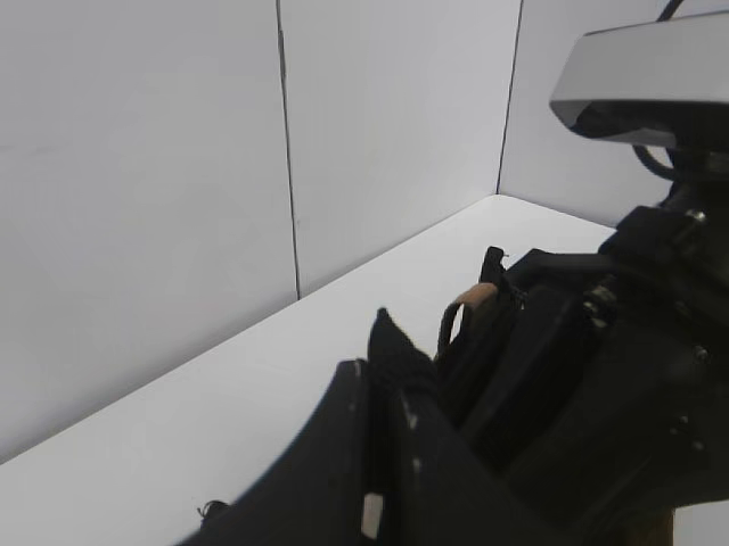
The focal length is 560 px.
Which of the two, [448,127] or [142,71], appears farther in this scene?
[448,127]

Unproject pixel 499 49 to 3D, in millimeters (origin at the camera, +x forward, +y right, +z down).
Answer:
(746, 178, -271)

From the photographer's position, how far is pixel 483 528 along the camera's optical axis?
0.064 metres

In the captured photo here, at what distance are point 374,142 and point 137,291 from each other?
300 millimetres

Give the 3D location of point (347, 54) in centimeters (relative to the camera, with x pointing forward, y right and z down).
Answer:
(55.6, -1.7, -19.8)

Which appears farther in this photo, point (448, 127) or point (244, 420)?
point (448, 127)

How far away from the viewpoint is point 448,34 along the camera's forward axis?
2.164ft

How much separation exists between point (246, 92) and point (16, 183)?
0.630ft

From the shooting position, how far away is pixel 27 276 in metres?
0.406

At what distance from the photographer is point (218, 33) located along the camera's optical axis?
44.7 centimetres

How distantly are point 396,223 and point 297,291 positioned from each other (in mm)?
171

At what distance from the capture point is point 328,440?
8.5 centimetres

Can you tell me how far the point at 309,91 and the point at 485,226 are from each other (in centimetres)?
34.1

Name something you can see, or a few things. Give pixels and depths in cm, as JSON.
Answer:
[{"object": "white panelled wall", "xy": [172, 171], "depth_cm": 45.9}]

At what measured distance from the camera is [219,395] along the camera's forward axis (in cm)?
49.2

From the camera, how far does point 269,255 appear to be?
0.572 metres

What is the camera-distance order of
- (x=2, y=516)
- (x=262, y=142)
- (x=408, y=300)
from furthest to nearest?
(x=408, y=300)
(x=262, y=142)
(x=2, y=516)

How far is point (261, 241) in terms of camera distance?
21.98 inches
